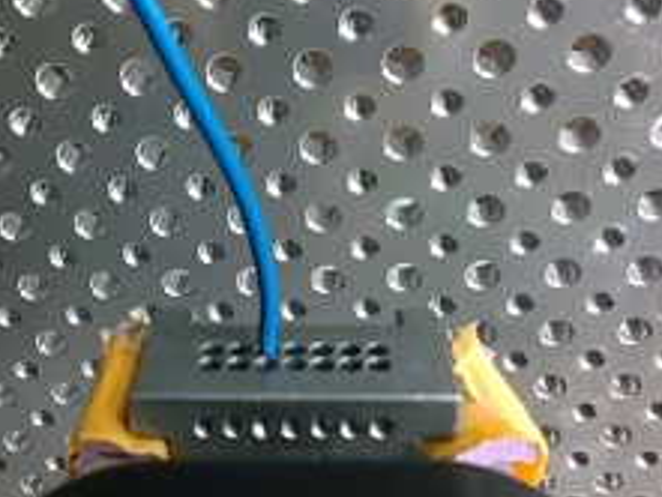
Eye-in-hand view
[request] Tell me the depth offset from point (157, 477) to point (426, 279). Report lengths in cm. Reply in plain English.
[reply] It's 15.6 cm farther away.
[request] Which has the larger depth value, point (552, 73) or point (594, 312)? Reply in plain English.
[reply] Point (594, 312), by depth.
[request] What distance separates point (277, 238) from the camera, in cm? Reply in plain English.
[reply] It's about 23.1 cm away.
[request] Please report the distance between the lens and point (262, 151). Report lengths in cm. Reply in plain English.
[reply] 21.7 cm from the camera.
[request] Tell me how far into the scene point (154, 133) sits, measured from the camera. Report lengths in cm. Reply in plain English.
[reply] It's 21.4 cm away.
